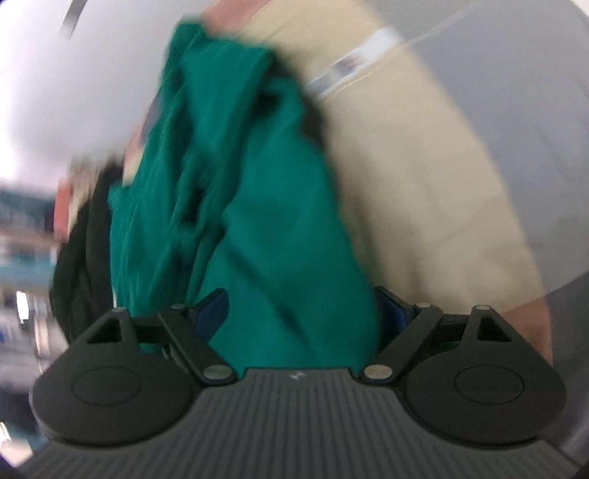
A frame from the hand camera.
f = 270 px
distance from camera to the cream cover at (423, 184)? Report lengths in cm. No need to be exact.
Approximately 16 centimeters

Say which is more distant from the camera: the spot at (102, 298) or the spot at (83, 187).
The spot at (83, 187)

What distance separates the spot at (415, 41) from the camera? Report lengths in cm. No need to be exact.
Approximately 17 centimeters

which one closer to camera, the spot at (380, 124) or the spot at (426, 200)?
The spot at (426, 200)

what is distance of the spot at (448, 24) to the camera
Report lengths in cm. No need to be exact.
Approximately 15 centimeters

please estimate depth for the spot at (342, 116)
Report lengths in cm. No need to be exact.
Approximately 21 centimeters

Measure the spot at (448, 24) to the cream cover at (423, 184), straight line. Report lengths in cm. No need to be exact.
Approximately 14 centimeters

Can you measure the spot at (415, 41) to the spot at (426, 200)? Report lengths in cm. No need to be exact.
Approximately 13 centimeters

